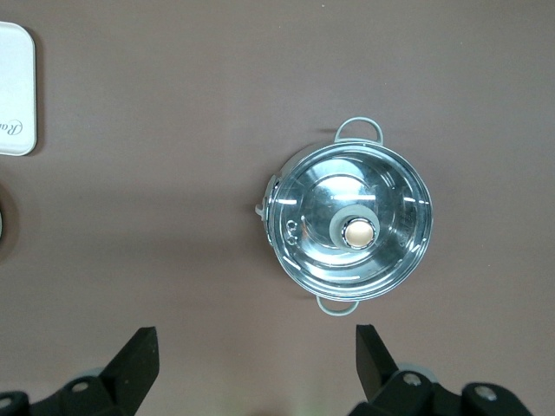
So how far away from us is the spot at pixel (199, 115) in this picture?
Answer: 0.592 m
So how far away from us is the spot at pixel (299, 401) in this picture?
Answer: 0.689 m
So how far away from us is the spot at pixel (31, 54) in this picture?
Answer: 0.568 m
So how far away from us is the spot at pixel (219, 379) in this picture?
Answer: 0.680 m
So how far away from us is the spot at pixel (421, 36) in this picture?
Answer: 0.569 m
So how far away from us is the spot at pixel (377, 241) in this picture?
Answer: 0.578 m
